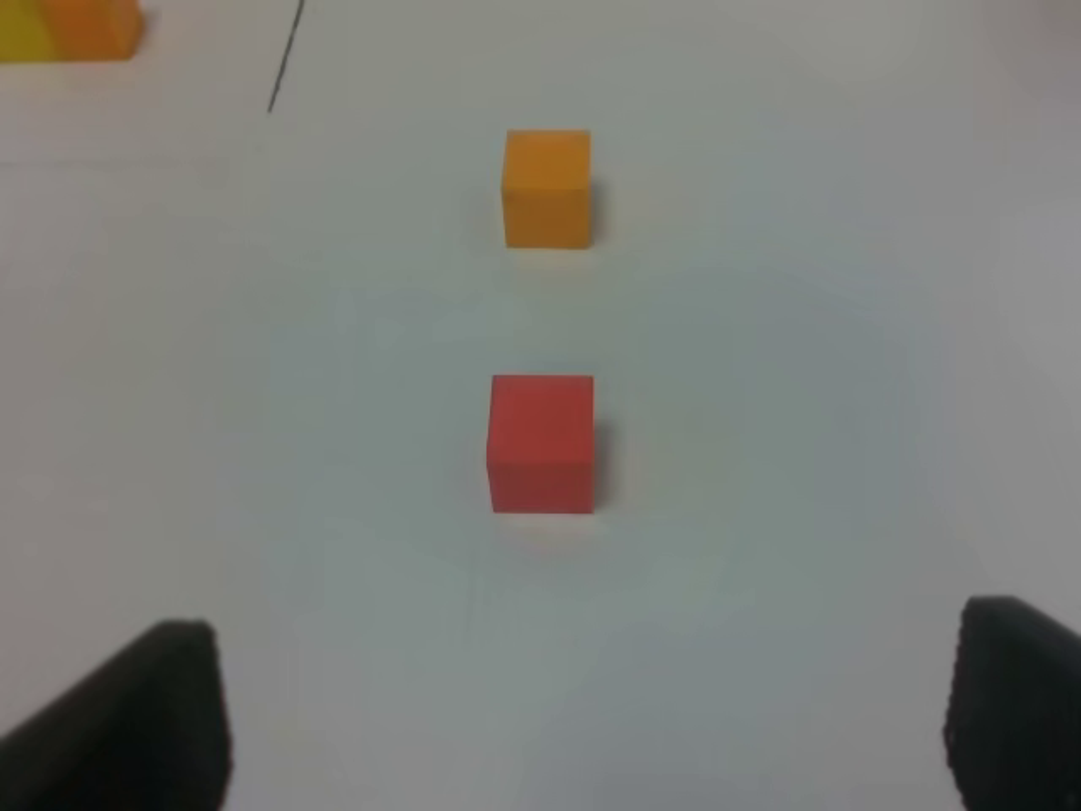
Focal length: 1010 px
(1) If the aim is to nudge the orange block at (546,164) so it ends up nearer the yellow block at (24,34), should the gripper contact the orange block at (546,164) on its right or left side from the camera's perspective?
Solution: Right
(2) A point further along the ray from the yellow block at (24,34) past the red block at (543,414) lies on which side of the red block at (543,414), left or right?
Solution: Right
(3) Viewing this photo on a small screen that starts at the top and scrolls down, which of the orange block at (546,164) or the yellow block at (24,34) comes into view last?
Solution: The orange block
(4) Suppose the image is rotated 180 degrees. Which of the yellow block at (24,34) or the orange block at (546,164) would end up nearer the bottom edge?
Solution: The yellow block
